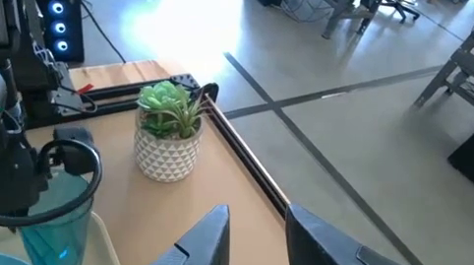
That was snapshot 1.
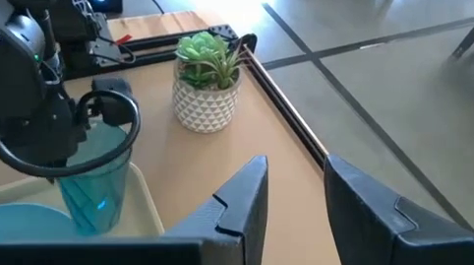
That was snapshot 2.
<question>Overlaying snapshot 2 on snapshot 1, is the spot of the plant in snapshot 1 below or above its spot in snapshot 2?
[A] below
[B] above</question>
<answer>[A]</answer>
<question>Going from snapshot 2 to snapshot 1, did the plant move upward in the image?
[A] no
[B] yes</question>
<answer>[A]</answer>
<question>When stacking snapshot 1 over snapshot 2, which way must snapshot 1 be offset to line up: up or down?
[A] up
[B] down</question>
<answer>[A]</answer>
